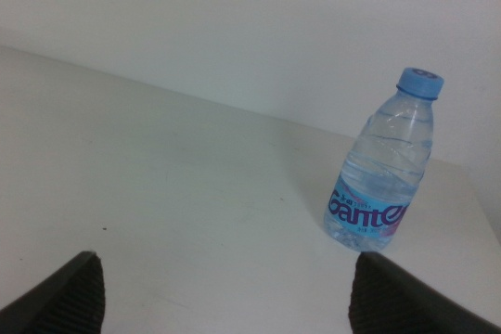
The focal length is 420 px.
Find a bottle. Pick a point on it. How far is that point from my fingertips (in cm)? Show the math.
Where the fingertips would meet: at (231, 278), depth: about 11.9 cm
Bottle: at (377, 186), depth: about 35.5 cm
Forward = object depth - fingertip depth = 35.5 - 11.9 = 23.6 cm
Right of the fingertips: about 13.5 cm
Down from the fingertips: about -1.5 cm
Total distance = sqrt(forward^2 + right^2 + down^2) = sqrt(23.6^2 + 13.5^2 + (-1.5)^2) = 27.2 cm
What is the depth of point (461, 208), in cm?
49.8
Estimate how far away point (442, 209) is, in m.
0.49
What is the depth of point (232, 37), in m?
0.60
